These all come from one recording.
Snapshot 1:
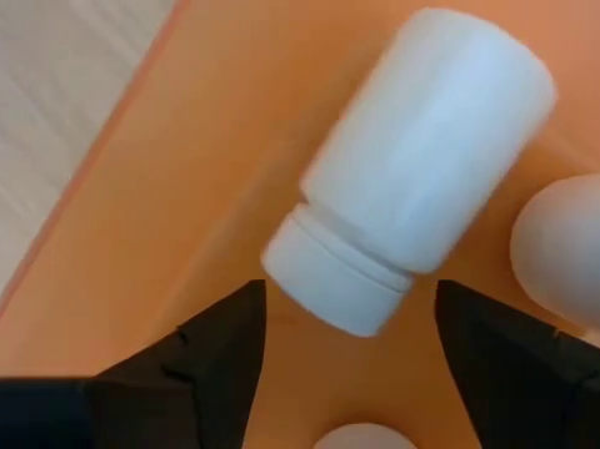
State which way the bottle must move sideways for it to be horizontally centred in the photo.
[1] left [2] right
1
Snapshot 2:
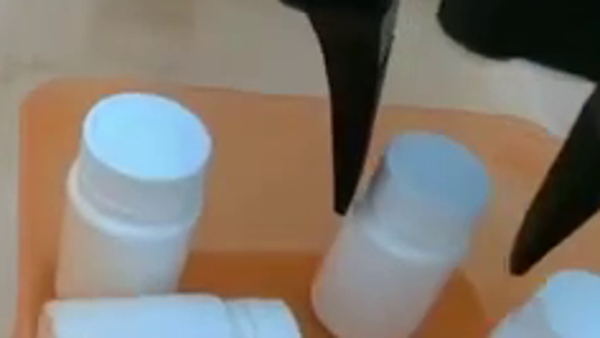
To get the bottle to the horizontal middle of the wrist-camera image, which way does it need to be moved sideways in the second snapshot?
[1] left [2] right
2
